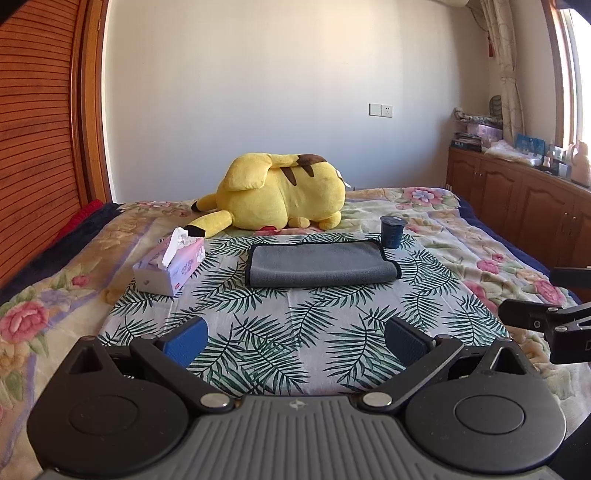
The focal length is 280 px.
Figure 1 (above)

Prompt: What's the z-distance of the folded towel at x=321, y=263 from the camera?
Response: 0.546 metres.

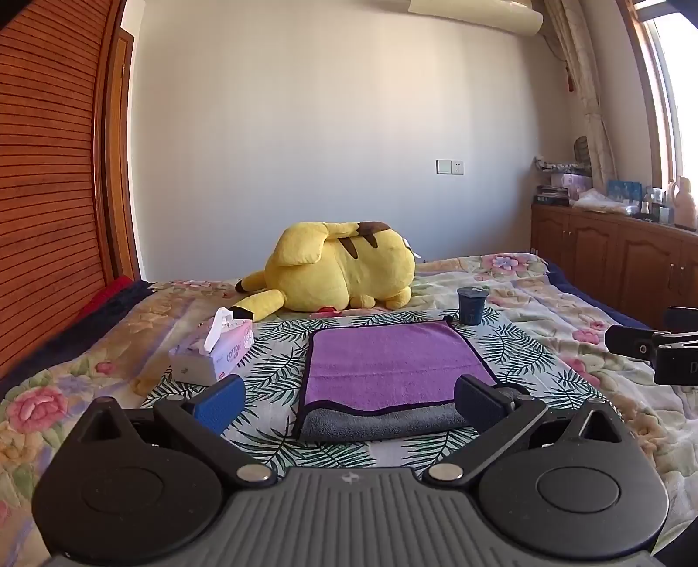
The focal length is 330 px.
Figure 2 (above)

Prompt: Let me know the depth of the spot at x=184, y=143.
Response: 1.502 metres.

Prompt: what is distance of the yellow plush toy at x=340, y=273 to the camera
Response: 0.785 metres.

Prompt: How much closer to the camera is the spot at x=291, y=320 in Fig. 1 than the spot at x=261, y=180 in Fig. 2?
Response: 1.224 metres.

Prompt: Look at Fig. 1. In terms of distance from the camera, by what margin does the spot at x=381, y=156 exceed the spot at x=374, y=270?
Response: 1.226 metres.

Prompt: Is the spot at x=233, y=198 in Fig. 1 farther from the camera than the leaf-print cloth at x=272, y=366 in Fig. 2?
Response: Yes.

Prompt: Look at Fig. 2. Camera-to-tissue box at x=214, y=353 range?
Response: 0.439 metres.

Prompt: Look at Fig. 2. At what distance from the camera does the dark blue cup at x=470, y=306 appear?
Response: 0.624 metres.

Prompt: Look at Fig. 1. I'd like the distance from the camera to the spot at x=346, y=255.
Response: 0.578 metres.

